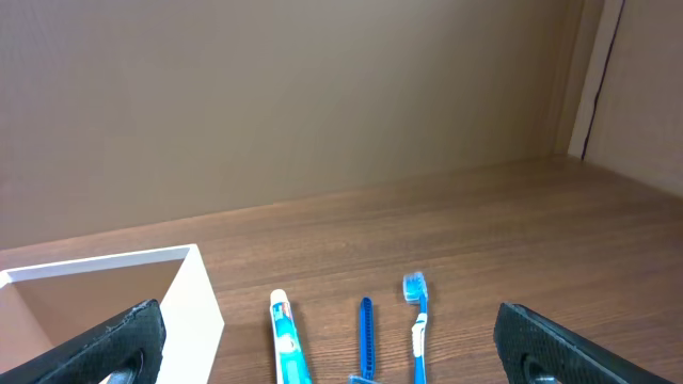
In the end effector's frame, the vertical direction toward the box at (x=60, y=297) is down.
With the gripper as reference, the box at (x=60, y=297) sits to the left.
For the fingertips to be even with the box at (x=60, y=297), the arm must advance 183 mm.
